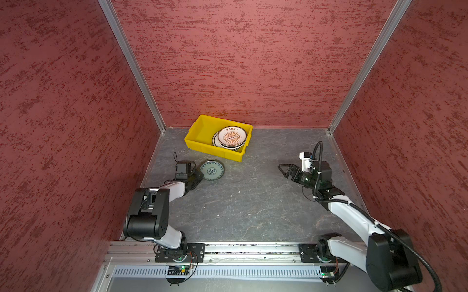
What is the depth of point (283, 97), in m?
1.086
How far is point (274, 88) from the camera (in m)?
1.039
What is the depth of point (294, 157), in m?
1.100
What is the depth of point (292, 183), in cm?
97.8
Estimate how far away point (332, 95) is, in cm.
108.5
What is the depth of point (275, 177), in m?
1.004
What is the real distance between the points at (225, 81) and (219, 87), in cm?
5.7
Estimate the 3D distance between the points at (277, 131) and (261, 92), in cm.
31.8
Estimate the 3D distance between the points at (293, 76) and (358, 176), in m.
0.675
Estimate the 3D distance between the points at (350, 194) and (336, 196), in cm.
44.1
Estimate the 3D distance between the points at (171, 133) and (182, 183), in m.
0.641
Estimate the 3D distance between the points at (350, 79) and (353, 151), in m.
0.418
